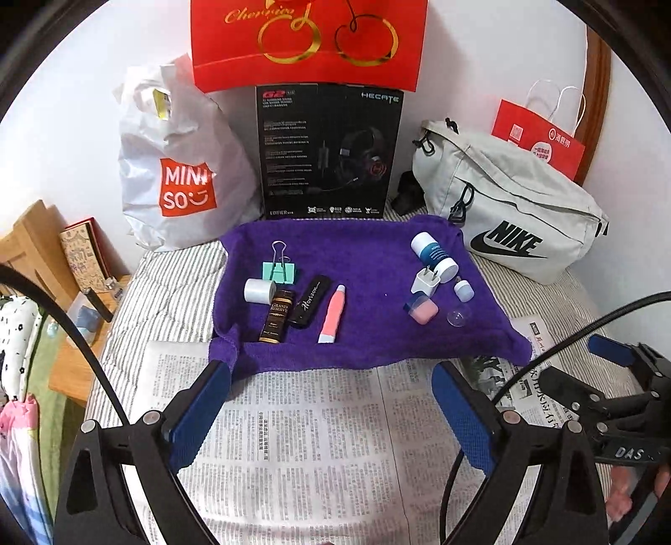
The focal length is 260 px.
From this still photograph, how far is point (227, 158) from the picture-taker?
28.3 centimetres

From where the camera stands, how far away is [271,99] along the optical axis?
0.894 ft

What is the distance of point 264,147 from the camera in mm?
327

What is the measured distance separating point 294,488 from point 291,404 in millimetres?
84

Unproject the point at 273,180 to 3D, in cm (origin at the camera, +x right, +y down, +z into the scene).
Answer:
(-9.0, -17.5, 37.2)

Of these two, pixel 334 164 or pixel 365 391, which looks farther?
pixel 334 164

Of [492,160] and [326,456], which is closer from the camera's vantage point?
[326,456]

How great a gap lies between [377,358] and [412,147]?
414mm

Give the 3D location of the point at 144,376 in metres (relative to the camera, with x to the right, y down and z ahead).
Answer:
(-0.211, 0.096, 0.224)

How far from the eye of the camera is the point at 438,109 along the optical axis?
14.55 inches

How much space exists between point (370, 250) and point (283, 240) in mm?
129

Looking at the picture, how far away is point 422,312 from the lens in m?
0.28

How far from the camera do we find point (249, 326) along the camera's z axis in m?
0.28

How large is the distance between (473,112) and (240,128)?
1.463 feet

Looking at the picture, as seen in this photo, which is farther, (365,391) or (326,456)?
(365,391)

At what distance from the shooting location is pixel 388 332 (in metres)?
0.28

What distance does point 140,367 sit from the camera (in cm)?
23.4
